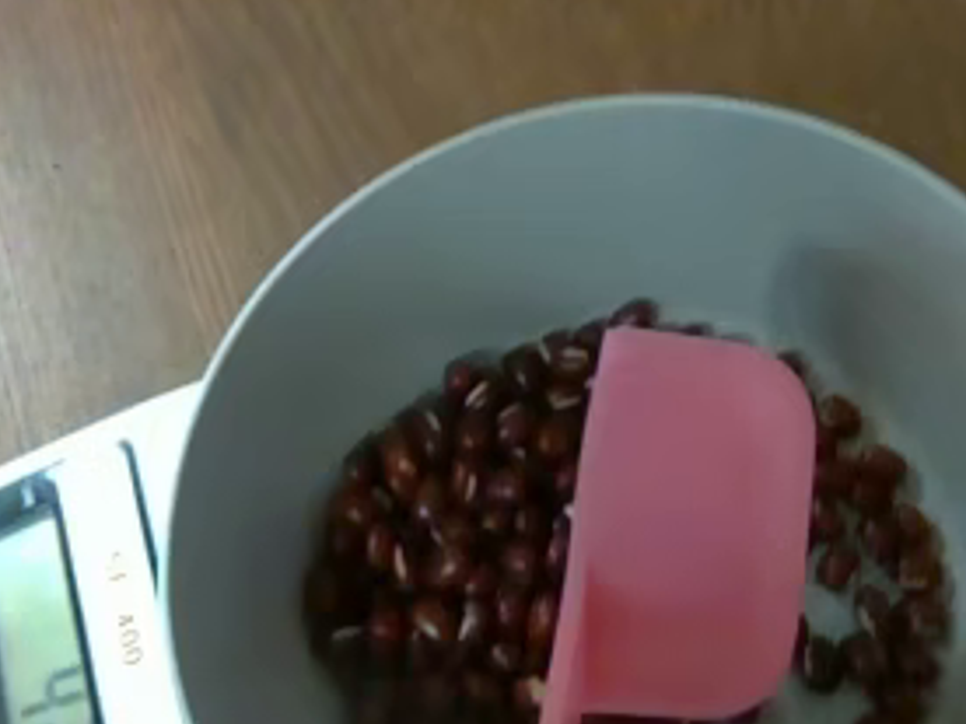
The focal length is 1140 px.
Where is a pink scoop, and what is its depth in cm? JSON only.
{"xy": [687, 554], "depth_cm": 11.1}
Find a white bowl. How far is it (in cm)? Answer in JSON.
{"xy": [708, 204], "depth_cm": 17.2}
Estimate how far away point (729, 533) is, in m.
0.113
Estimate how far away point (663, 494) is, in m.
0.112
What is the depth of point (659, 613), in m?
0.110
